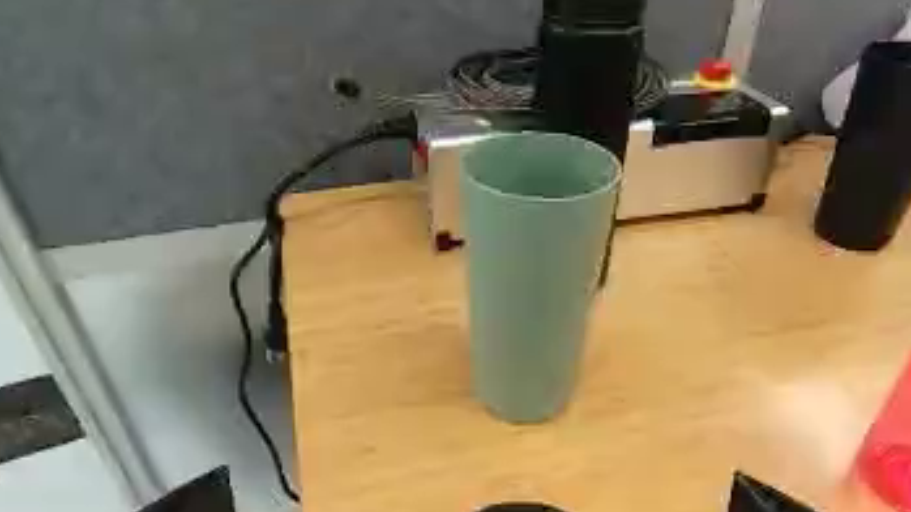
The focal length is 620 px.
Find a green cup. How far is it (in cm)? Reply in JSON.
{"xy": [567, 233], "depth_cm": 32.0}
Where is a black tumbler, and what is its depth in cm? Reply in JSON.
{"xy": [909, 84], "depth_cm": 49.2}
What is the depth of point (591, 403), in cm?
43.4
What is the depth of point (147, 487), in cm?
89.6
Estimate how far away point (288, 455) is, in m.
0.942
